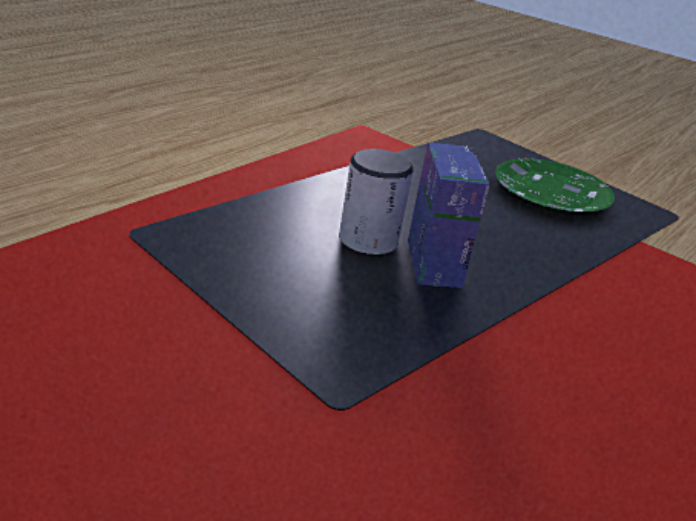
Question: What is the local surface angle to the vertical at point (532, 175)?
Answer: 87 degrees

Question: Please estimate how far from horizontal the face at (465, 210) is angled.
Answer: 90 degrees

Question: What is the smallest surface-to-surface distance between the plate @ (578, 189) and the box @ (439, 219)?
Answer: 182 millimetres

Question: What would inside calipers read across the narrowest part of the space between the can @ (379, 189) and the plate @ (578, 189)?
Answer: 231 millimetres

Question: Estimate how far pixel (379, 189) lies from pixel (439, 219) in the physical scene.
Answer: 80 millimetres

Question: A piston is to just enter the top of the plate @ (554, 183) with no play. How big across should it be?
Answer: 163 millimetres

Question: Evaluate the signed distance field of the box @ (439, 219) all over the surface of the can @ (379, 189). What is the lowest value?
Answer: 14 millimetres

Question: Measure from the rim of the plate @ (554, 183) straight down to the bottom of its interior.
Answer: 9 millimetres

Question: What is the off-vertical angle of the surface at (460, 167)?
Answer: 90 degrees

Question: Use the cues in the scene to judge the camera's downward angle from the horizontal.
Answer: 31 degrees

